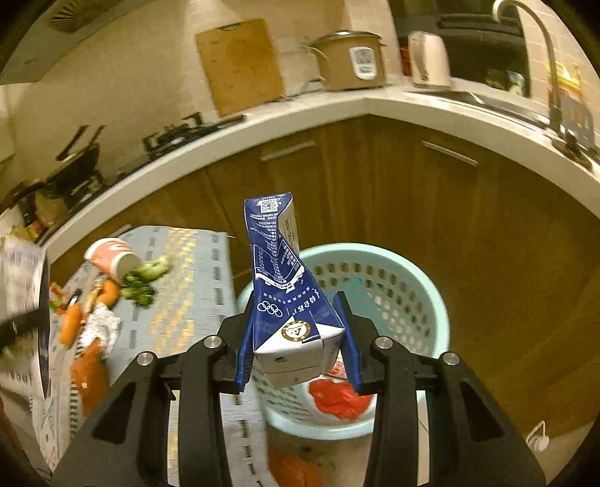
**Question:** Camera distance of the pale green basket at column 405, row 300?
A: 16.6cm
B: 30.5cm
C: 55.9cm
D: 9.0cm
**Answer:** B: 30.5cm

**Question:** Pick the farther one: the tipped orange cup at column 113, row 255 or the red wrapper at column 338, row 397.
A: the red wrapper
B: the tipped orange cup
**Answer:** A: the red wrapper

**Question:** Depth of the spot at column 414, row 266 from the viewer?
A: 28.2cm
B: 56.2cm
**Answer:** A: 28.2cm

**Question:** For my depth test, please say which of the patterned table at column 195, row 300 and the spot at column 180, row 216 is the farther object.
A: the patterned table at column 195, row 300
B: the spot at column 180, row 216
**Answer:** B: the spot at column 180, row 216

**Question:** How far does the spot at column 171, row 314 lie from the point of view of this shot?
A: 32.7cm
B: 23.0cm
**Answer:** B: 23.0cm

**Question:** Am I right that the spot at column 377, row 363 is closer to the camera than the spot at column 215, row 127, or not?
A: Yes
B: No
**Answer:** A: Yes

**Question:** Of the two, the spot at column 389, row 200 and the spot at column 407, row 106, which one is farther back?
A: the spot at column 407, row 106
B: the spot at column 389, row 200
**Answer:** B: the spot at column 389, row 200

